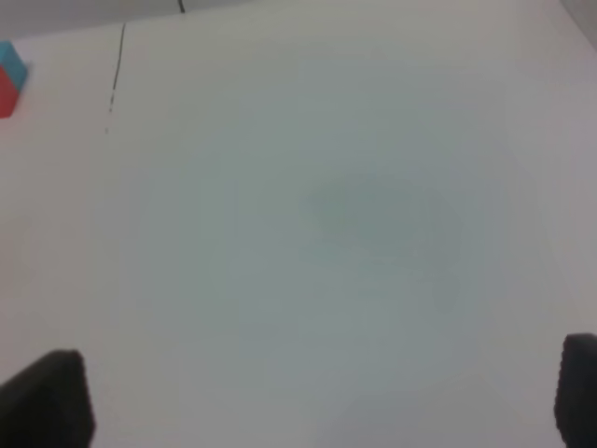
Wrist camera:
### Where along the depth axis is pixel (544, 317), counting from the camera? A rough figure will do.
about 388 mm

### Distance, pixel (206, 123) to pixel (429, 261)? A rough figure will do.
about 257 mm

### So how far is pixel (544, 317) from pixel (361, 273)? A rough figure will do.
about 127 mm

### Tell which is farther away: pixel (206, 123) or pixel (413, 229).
pixel (206, 123)

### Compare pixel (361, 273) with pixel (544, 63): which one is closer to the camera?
pixel (361, 273)

